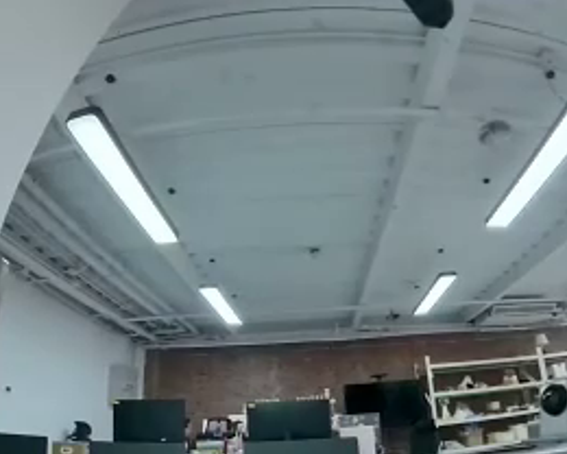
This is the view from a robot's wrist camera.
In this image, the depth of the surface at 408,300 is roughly 4.35 meters.
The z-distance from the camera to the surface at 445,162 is 2.50 meters.
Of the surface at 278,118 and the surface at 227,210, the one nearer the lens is the surface at 278,118.
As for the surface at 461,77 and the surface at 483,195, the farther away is the surface at 483,195.
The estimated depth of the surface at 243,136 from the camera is 2.41 meters.
